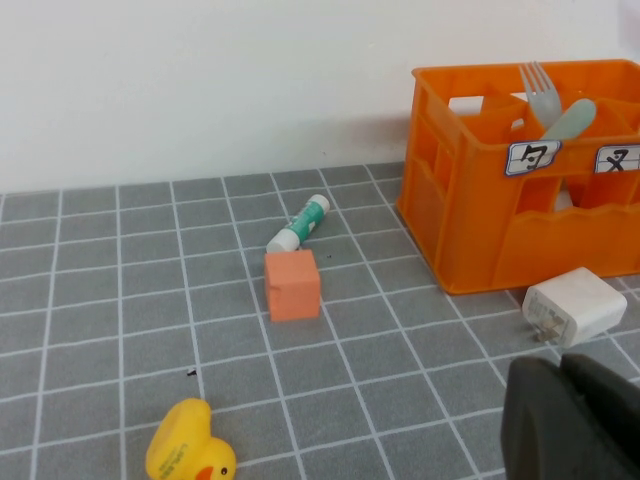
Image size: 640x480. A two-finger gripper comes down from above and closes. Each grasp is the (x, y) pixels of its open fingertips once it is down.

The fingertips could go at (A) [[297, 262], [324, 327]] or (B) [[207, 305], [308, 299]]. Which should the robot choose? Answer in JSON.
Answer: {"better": "A", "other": "finger_hits_object"}

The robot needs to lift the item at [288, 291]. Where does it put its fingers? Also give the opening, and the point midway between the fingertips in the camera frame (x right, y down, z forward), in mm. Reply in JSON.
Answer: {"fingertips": [[252, 298], [328, 291]], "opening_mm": 59, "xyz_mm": [-19, 36, 459]}

